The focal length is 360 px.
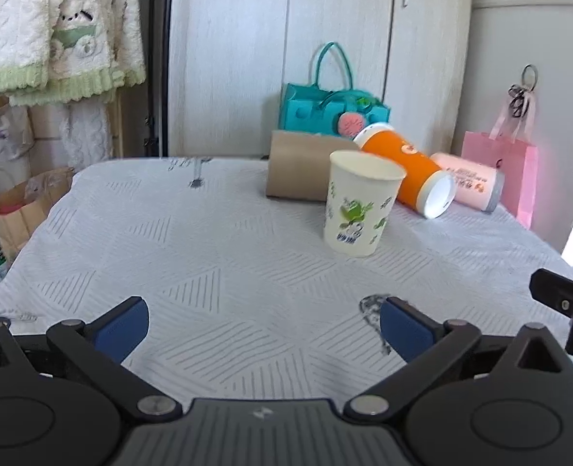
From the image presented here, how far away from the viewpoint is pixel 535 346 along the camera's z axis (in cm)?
7.6

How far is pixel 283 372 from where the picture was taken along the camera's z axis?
199 millimetres

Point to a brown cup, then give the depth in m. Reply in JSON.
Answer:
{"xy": [299, 166], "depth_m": 0.382}

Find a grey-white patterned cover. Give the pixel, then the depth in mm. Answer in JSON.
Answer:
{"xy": [208, 266], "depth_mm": 286}

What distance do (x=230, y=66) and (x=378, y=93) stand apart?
495mm

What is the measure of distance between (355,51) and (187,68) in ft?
1.735

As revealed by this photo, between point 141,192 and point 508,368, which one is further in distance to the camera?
point 141,192

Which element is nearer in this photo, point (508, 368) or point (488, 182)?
point (508, 368)

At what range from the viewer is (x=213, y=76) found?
38.61 inches

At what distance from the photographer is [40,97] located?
1.903 ft

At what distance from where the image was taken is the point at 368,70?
1078mm

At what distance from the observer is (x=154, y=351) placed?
0.200 metres

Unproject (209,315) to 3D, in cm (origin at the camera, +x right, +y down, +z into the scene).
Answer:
(-5.1, 5.6, 23.6)

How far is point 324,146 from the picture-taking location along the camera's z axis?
39.0 cm

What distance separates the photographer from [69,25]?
54.4cm

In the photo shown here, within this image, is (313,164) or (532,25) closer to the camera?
(313,164)

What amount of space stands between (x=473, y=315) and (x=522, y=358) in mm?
220

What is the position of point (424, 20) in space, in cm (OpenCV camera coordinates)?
(48.9, -71.7, 102.7)

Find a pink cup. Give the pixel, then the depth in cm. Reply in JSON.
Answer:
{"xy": [471, 183], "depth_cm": 44.8}

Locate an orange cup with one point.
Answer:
(406,176)

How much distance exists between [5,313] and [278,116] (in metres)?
1.005
